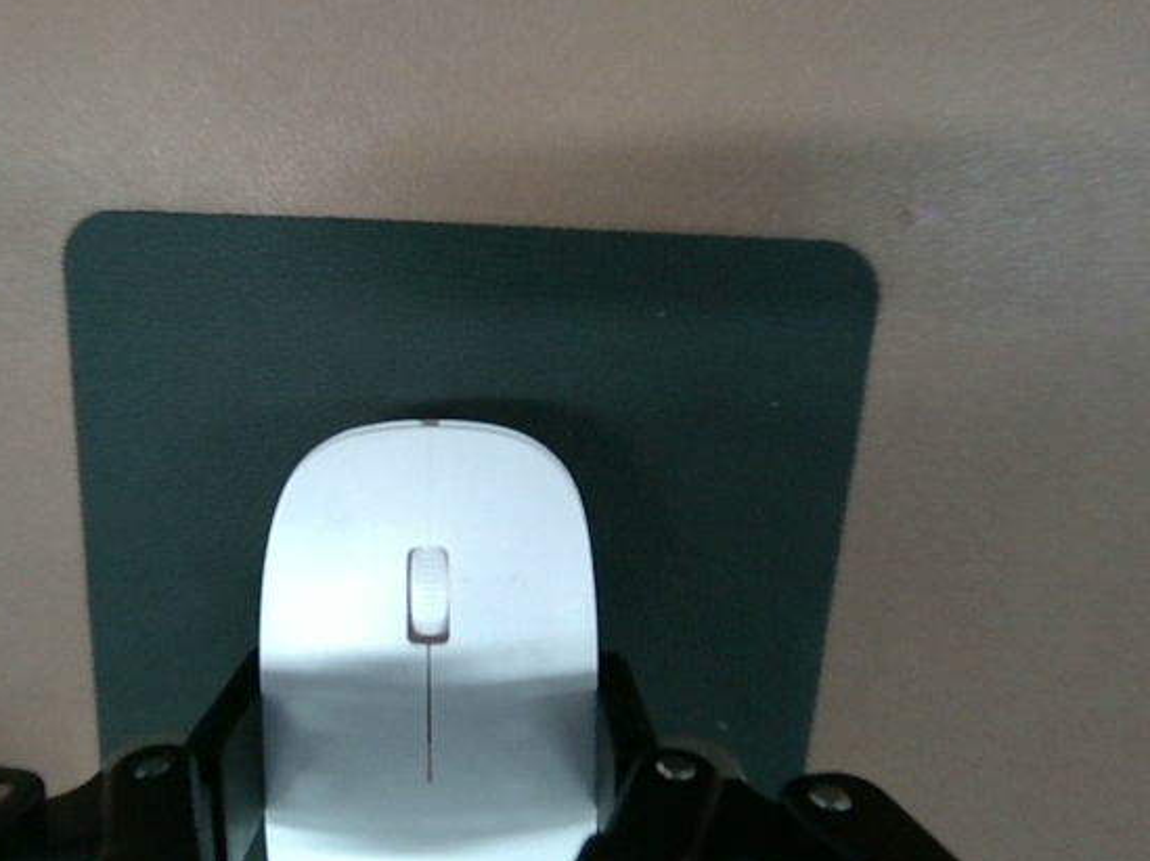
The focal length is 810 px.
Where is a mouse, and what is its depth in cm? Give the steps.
Position in the image: (430, 648)
Edges: (260, 661), (595, 661)
Size in pixels = 595 - 260 = 335 px
Physical size ~ 5.9 cm
Depth = focal length * physical size / size in pixels = 810 * 5.9 / 335 = 14.3 cm
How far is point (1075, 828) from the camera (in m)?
0.19
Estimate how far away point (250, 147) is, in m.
0.16
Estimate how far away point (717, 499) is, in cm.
17.5
